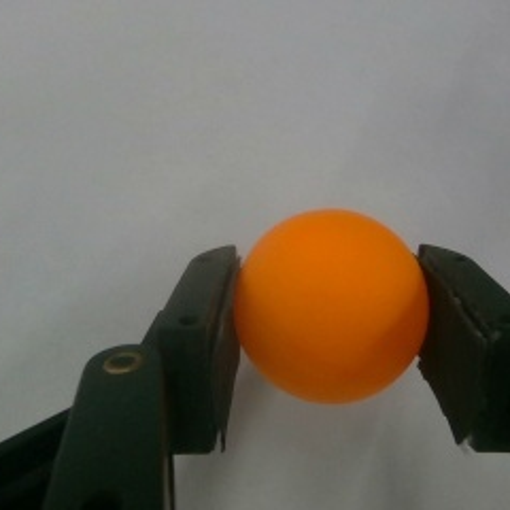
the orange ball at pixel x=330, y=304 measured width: 3.4 cm.
